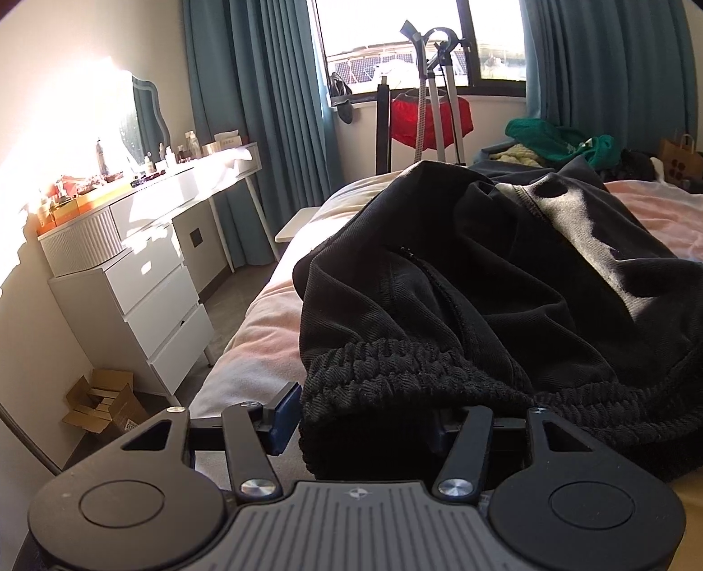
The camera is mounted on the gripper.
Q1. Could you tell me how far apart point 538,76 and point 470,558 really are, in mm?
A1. 1891 millimetres.

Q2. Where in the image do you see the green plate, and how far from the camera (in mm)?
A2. Not visible.

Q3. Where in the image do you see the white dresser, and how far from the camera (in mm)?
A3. 143,283, 916 millimetres

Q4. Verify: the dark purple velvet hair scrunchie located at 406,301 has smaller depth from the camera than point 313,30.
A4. Dark purple velvet hair scrunchie not found.

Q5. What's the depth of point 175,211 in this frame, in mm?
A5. 1078 millimetres.

